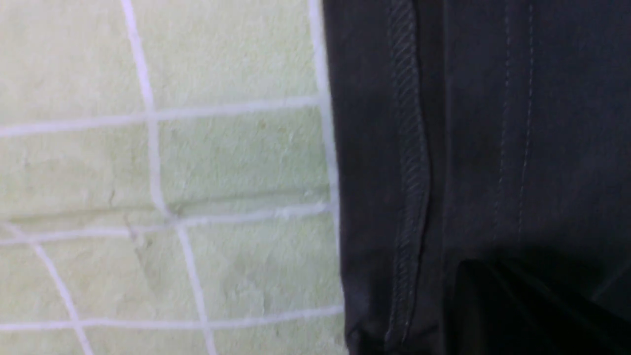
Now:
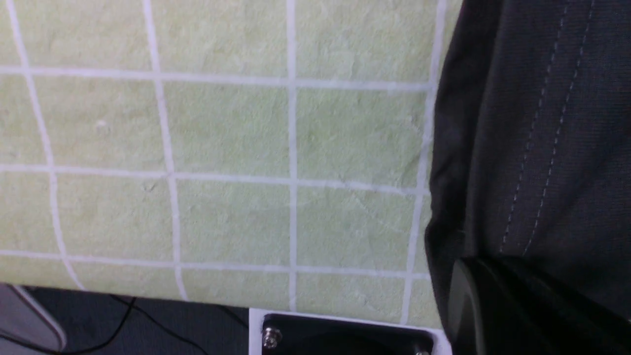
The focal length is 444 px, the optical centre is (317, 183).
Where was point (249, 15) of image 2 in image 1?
[149, 278]
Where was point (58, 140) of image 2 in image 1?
out of view
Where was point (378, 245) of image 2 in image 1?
out of view
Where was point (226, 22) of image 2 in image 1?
[127, 287]
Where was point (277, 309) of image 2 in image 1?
out of view
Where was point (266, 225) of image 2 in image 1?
out of view
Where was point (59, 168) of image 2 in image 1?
out of view
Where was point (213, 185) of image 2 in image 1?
out of view
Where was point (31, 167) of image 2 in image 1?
out of view
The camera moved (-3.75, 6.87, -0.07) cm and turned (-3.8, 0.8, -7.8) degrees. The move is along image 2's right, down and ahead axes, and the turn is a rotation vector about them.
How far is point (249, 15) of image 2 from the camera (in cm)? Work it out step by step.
Same point in image 1: (149, 278)
Lens distortion: small
Corrected for the turn = (149, 278) rotated by (3.8, -0.8, 7.8) degrees = (134, 224)
Shift in y = 224 − 15 = 209 px
Pixels from centre = 224 − 183 = 41 px
Depth = (focal length × move down − pixels from centre × move ahead) ÷ shift = (444 × 6.87 − 41 × (-0.07)) ÷ 209 = (3050.28 − (-2.87)) ÷ 209 = 3053.15 ÷ 209 = 14.6 cm
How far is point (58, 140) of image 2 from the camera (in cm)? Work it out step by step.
Same point in image 1: out of view, so can't triangulate
Depth by eye ≈ 17.1 cm
